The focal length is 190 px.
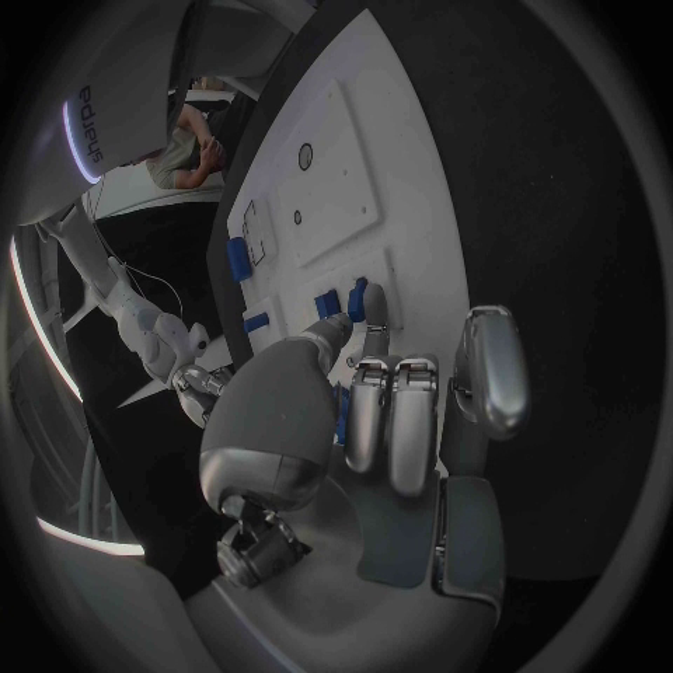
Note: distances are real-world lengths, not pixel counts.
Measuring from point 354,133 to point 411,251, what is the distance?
81 mm

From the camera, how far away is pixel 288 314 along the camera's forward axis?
25.0 centimetres

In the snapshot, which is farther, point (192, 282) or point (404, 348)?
point (192, 282)

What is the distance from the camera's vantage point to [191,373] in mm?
271

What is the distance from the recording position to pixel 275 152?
17.6 centimetres

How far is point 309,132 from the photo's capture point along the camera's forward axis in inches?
5.04

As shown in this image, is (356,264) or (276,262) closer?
(356,264)

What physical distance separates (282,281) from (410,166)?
18.7cm

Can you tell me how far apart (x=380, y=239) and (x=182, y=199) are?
1942mm

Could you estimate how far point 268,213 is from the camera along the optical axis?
0.213 meters

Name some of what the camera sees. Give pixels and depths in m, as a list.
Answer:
- blue peg [358,300]: 0.132 m

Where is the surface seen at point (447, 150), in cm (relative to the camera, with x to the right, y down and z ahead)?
(6.6, -9.1, 8.1)

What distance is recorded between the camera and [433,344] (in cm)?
12.2

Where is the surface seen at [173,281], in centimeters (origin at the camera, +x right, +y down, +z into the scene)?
(-138.0, -39.2, 119.9)

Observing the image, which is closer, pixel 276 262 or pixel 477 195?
pixel 477 195

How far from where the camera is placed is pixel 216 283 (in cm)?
52.5

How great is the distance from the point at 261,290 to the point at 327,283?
169 mm

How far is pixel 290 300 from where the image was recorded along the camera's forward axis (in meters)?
0.236
